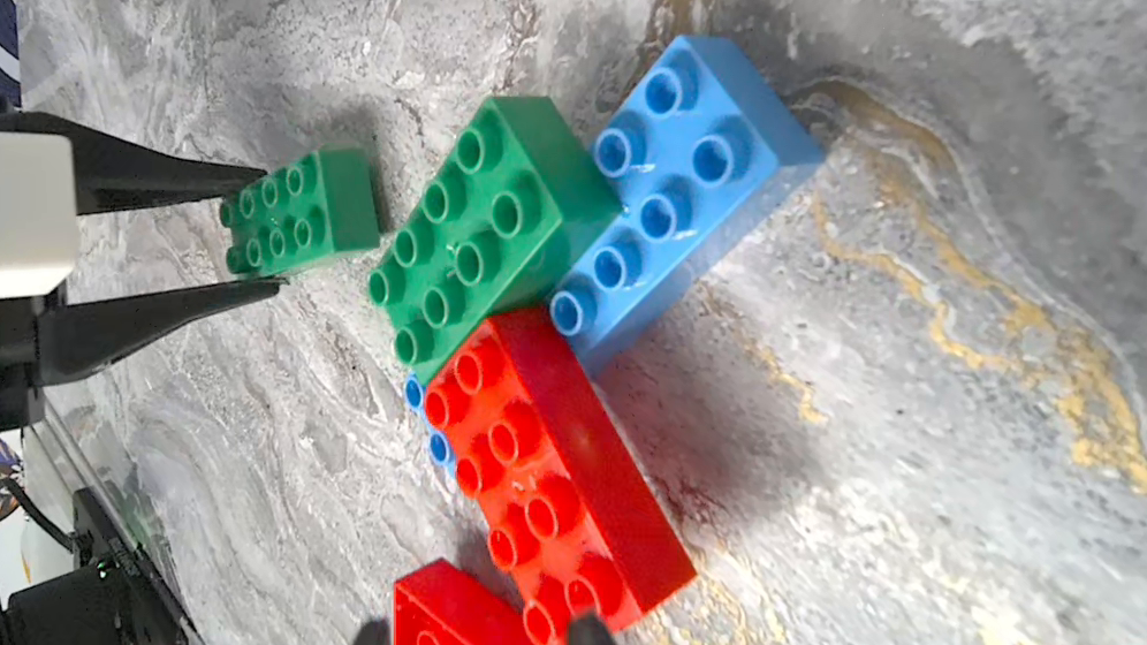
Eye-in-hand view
Question: Is the green brick @ <480, 232> narrower than a width of 2 centimetres?
Answer: no

Question: With the red brick @ <551, 470> as the fixed target, is the green brick @ <480, 232> moved down or up in the image?
Answer: down

